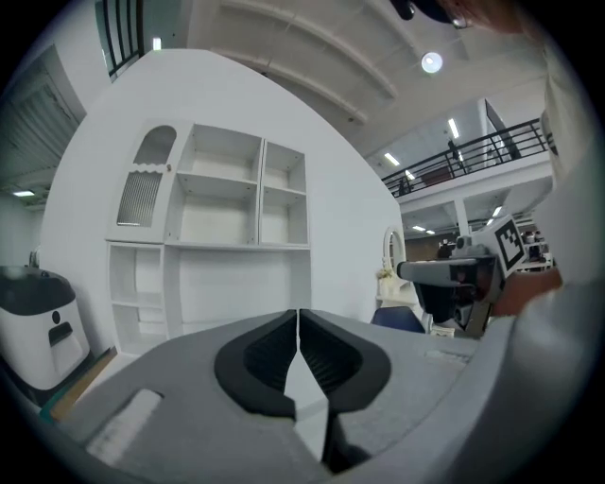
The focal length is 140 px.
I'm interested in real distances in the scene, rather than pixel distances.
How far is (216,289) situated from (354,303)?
1.19 m

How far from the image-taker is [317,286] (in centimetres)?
105.5

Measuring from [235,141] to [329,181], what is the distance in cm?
86.7

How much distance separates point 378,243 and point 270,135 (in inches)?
63.40

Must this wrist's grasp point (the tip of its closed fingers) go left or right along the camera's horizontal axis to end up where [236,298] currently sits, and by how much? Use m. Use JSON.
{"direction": "left", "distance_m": 0.386}

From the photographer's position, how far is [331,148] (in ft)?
4.58

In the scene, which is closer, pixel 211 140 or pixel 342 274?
pixel 211 140

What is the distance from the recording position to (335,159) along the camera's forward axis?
4.552 ft

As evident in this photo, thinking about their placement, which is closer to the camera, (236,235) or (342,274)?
(236,235)

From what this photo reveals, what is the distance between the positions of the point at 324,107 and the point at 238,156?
15.437ft

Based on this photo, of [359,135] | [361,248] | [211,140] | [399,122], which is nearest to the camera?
[211,140]

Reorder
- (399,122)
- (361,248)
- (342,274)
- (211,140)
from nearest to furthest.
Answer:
(211,140) < (342,274) < (361,248) < (399,122)

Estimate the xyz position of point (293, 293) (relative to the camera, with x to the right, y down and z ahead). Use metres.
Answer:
(-0.042, 0.369, 0.930)

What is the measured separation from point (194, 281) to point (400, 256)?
2444 mm

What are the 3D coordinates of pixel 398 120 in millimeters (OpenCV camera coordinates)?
(3126, -3766, 3193)

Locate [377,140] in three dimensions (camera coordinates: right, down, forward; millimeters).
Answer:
(2685, -3412, 3988)

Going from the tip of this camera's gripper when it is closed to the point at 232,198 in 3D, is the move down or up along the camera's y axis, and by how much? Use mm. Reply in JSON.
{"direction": "up", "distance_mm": 307}

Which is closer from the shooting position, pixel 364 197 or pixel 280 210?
pixel 280 210

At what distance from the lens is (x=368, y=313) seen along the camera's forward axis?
1.36 metres

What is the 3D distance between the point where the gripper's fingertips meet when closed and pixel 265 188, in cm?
72.7

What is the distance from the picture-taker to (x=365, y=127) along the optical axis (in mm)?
3942

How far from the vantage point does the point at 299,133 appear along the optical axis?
1189 mm

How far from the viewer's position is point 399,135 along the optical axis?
3.48 metres

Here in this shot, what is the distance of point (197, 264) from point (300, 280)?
618mm

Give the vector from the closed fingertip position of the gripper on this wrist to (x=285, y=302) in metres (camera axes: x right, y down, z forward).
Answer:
(-0.108, 0.378, 0.816)

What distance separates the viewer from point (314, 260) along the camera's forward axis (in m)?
1.07

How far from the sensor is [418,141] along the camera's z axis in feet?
11.10
